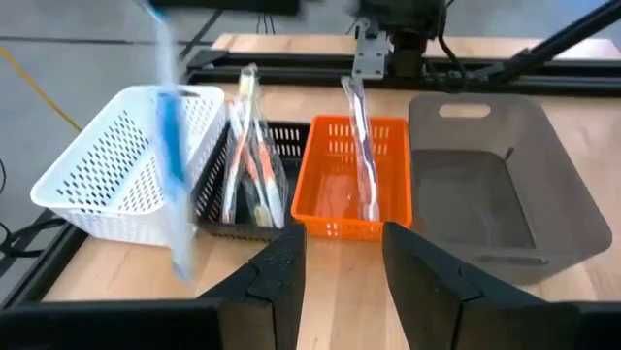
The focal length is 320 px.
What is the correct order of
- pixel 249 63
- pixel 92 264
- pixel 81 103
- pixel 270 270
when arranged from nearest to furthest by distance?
pixel 270 270 → pixel 92 264 → pixel 249 63 → pixel 81 103

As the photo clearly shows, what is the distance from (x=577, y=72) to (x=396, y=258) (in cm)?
56.1

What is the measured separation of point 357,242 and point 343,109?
22.7cm

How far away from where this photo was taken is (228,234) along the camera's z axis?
13.29 inches

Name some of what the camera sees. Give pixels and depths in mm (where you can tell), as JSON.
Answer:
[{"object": "black basket", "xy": [218, 194], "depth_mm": 367}, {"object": "blue toothbrush", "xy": [171, 146]}, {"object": "white basket", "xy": [127, 159], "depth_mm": 416}, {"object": "orange basket", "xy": [334, 190], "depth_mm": 384}]

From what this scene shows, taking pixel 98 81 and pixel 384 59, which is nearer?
pixel 384 59

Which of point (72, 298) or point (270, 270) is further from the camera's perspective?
point (72, 298)

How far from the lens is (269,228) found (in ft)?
1.010

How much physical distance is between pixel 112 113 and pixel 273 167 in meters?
0.219

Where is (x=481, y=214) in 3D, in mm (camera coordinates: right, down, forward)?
(186, 40, 345)

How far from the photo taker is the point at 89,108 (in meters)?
2.100

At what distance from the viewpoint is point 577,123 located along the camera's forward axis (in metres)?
0.421

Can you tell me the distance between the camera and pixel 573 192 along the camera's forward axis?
27.1 cm

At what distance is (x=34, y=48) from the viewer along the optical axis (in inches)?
108.21

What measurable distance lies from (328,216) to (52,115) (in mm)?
2505

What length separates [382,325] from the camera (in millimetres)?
281

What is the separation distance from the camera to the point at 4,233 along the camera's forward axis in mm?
1457

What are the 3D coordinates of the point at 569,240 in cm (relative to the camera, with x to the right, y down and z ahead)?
(22.3, 5.4, 27.1)
